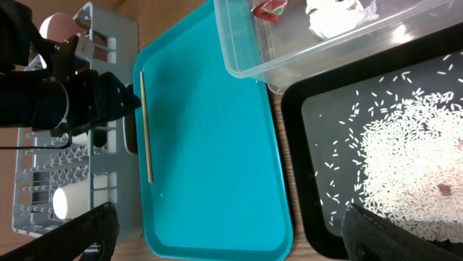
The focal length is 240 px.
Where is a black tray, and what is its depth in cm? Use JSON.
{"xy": [443, 43], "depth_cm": 20.3}
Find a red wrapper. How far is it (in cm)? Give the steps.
Position in the image: (270, 14)
Opposite edges: (252, 11), (283, 11)
Span in pixels = 283 − 252 = 31 px
True span ≈ 4.1 cm
Distance from the camera = focal length × true span ÷ span in pixels = 240 × 4.1 ÷ 31 = 31.7 cm
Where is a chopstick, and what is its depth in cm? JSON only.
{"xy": [142, 80], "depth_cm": 50.6}
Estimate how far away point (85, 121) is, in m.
0.302
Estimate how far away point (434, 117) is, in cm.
21.9
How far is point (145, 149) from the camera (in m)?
0.476
